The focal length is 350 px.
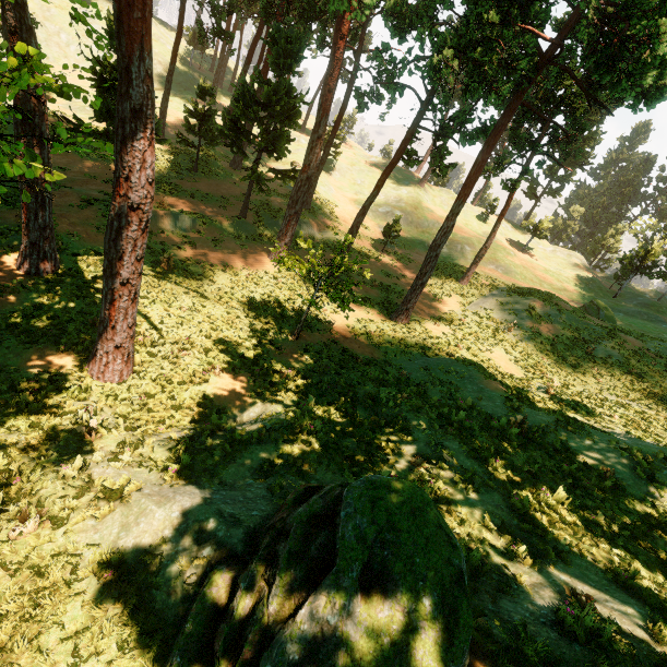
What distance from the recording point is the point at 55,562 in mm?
5470

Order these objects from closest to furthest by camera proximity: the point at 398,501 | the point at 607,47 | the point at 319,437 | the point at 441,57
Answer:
the point at 398,501 < the point at 319,437 < the point at 441,57 < the point at 607,47

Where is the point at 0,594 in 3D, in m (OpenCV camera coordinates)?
(-4.76, 3.73, 4.98)

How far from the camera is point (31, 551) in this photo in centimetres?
553

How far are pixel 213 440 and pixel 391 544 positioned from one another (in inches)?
237

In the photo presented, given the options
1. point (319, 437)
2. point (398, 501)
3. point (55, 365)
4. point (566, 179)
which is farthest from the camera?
point (566, 179)

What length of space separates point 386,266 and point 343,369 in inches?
707

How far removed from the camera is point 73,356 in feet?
36.6

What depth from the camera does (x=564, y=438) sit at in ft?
38.4

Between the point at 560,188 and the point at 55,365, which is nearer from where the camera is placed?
the point at 55,365

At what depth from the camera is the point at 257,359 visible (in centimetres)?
1432

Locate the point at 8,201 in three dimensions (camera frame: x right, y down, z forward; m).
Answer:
(-14.70, -5.97, 15.71)

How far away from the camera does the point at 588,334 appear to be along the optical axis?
25.9m

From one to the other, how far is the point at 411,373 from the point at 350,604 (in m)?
12.5

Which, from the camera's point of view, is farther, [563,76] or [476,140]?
[563,76]

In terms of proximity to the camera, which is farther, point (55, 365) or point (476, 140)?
point (476, 140)

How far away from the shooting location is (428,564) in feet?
14.9

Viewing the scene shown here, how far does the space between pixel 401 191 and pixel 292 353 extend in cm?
3896

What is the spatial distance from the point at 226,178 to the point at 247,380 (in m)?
23.2

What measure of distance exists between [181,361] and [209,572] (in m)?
8.54

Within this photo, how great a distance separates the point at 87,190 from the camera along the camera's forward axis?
20.6 metres

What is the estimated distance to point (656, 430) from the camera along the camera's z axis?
1450cm

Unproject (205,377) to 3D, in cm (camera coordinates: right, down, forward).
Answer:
(-447, 153, 1221)
